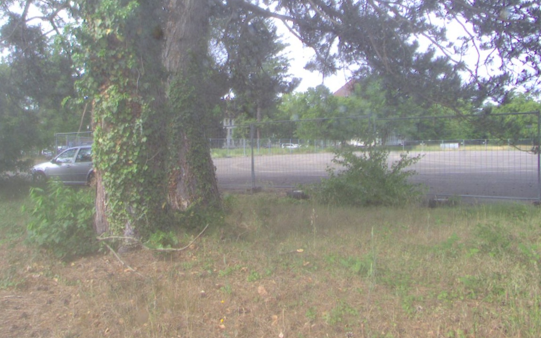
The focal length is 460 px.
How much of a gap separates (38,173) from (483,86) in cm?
1096

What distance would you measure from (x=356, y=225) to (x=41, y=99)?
9413 millimetres

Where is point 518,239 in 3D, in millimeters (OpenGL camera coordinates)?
(2876, -785, -5896)

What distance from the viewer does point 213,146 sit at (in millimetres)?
7319

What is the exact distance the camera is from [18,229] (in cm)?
574

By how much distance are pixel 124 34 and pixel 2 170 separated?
30.0 ft

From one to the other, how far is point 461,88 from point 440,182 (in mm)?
8018

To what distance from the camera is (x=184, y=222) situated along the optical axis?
5573 mm

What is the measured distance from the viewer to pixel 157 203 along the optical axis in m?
4.83

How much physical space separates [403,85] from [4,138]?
9.88 m

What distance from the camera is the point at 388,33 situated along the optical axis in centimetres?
626

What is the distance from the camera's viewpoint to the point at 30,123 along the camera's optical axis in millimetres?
10876

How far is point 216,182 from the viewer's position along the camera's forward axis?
7.22 m

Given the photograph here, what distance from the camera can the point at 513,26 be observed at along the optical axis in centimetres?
807

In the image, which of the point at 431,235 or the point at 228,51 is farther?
the point at 228,51

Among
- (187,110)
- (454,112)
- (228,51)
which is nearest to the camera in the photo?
(187,110)

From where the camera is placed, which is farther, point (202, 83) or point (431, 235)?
point (202, 83)

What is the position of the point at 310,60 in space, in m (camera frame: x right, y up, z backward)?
(1.09, 2.97, -13.27)

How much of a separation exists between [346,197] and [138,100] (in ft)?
20.9

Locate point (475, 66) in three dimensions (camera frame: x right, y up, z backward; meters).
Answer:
(3.65, 1.80, -8.85)

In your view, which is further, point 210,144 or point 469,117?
point 469,117

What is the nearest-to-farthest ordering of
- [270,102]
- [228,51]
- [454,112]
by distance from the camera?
[454,112]
[228,51]
[270,102]

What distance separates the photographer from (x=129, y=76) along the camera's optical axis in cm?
456
